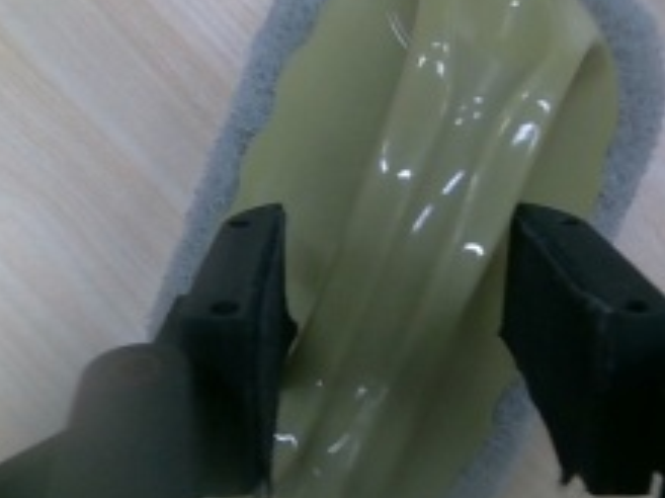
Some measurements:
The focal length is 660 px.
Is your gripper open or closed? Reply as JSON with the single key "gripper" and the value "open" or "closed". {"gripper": "open"}
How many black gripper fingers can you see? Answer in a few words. Two fingers
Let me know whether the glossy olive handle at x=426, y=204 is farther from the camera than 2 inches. Yes.
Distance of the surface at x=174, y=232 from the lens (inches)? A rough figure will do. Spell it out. Six inches.
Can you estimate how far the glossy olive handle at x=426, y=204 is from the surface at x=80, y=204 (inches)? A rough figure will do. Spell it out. Four inches.
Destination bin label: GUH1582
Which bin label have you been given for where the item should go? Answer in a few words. GUH1582
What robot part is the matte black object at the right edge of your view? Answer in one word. Gripper
